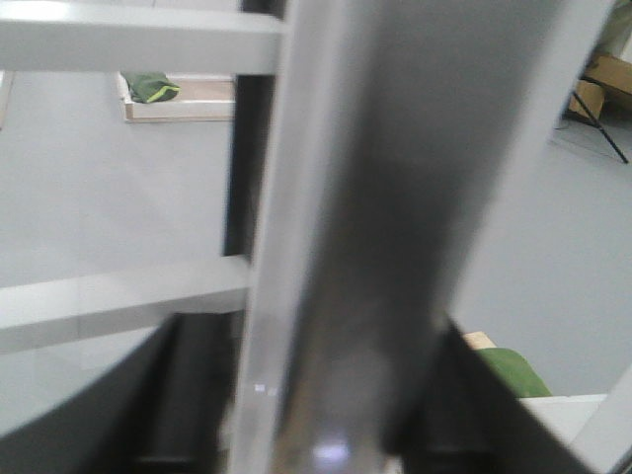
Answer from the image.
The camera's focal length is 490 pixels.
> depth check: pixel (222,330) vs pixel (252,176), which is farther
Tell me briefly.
When pixel (222,330) and pixel (252,176) are compared by camera distance, the farther is pixel (252,176).
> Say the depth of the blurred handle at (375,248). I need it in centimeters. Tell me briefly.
The blurred handle at (375,248) is at a depth of 7.7 cm.
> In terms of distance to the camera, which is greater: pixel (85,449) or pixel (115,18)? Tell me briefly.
Comparing how far pixel (85,449) and pixel (115,18) are from the camera, the farther is pixel (115,18).
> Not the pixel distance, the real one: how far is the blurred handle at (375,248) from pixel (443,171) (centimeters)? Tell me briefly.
The straight-line distance between the blurred handle at (375,248) and pixel (443,171) is 1.6 cm.
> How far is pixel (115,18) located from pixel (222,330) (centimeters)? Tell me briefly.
The vector from pixel (115,18) to pixel (222,330) has a length of 7.8 cm.
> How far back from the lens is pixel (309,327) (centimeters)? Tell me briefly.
Measured from the camera, pixel (309,327) is 8.4 cm away.
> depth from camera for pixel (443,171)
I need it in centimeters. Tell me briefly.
In this image, the depth of pixel (443,171) is roughly 7.2 cm.
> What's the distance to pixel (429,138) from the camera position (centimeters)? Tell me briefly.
The depth of pixel (429,138) is 7.0 cm.
